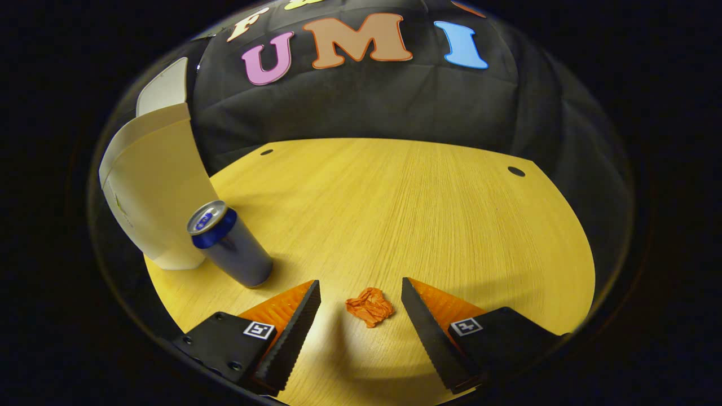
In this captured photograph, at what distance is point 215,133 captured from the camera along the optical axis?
0.62m

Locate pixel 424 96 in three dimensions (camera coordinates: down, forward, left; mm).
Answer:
(-488, 470, -243)

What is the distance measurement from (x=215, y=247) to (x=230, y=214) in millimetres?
37

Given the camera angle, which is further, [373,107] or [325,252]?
[373,107]

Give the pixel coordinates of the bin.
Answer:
[152, 191]

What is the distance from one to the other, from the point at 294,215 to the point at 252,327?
0.23 metres

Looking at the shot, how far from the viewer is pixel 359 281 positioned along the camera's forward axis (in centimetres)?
19.0

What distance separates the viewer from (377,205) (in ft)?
0.95

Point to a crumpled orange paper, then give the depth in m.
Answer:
[369, 306], 0.160 m

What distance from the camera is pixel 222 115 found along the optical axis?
561 mm

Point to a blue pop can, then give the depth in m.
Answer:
(231, 245), 0.140 m

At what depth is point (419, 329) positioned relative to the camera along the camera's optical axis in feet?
0.34

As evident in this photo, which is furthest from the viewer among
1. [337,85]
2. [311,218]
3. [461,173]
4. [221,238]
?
[337,85]

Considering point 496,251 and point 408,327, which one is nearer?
point 408,327

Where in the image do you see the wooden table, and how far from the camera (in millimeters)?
(405, 214), 266 millimeters

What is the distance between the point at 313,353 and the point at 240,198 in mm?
369

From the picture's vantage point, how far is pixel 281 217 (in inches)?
11.34

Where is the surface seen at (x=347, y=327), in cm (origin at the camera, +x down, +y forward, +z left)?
(11.5, 14.9, 0.6)

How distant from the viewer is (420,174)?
0.36 meters

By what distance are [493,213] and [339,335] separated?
0.983ft

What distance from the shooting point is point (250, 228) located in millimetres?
272
